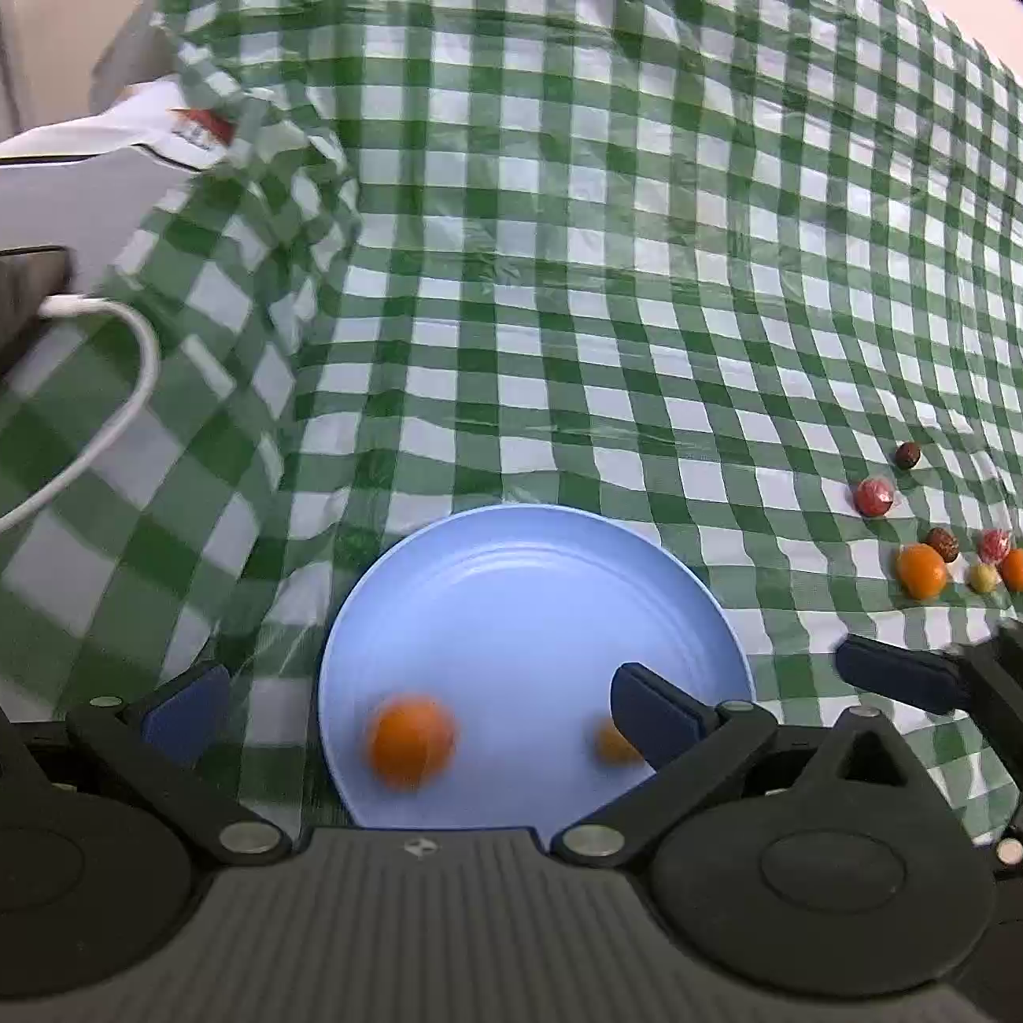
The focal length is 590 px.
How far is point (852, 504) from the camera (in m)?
0.346
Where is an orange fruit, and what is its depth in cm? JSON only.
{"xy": [409, 740], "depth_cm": 21.0}
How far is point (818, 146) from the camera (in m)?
0.389
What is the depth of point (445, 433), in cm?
35.6
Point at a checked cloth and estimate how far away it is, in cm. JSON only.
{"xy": [600, 315], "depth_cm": 44.5}
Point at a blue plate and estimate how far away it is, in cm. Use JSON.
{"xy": [522, 567], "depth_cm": 29.1}
